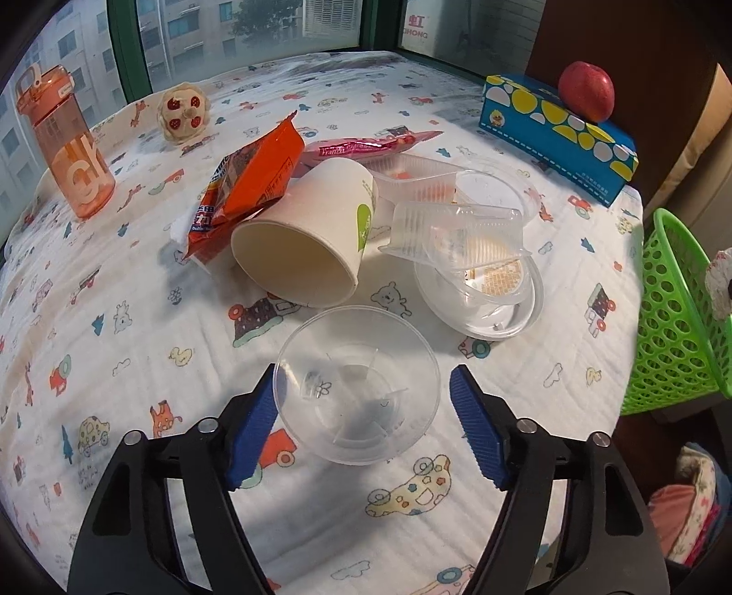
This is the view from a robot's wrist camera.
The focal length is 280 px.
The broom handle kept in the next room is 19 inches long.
How far away from the viewer does the spot at pixel 266,188 sit? Report lengths in inches.

Looks like 4.5 inches.

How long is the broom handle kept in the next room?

19 inches

i need the depth for the round white plastic lid at 480,303
Report lengths in inches.

That's 5.4 inches.

farther from camera: the spot at pixel 496,312 or the tipped cream paper cup at 302,243?

It would be the spot at pixel 496,312.

Is the white cartoon-print cloth at 137,321 less than 14 inches away from where the picture was taken? True or false?

True.

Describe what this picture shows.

A gripper holds a clear plastic bowl over a table with a cartoon-print cloth, where a paper cup, wrappers, clear plastic containers, a bottle and a blue box with an apple on it are also lying.

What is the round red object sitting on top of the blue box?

An apple

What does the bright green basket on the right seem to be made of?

Plastic

